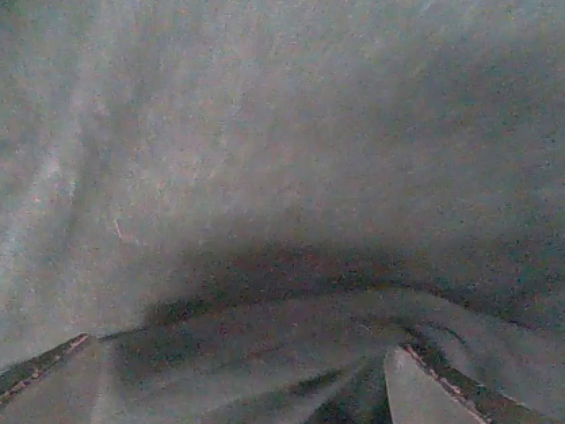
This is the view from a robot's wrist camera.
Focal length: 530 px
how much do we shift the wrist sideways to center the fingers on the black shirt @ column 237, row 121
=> My estimate is 0.1 centimetres to the left.
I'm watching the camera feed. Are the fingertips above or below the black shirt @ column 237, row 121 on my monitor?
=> The fingertips appear below the black shirt @ column 237, row 121 in the 2D image.
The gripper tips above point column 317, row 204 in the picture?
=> No.
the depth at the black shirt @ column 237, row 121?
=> Maybe 14.2 centimetres.
